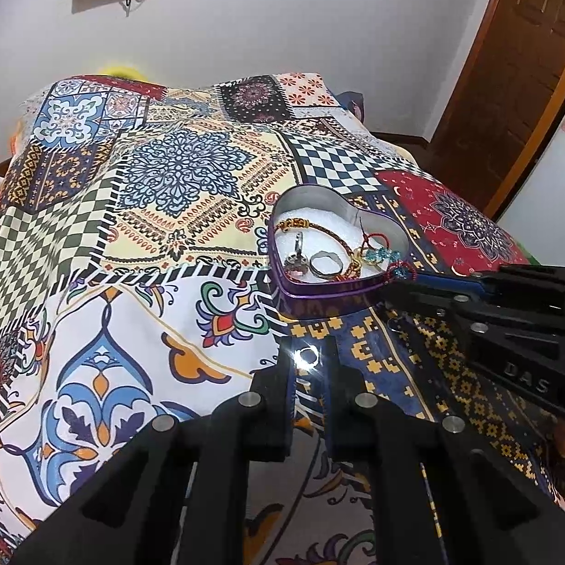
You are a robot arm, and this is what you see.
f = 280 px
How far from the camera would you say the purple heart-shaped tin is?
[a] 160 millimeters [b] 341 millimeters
a
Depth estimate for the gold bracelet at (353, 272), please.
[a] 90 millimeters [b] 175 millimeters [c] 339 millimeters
b
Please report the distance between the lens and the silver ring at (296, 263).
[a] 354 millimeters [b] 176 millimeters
b
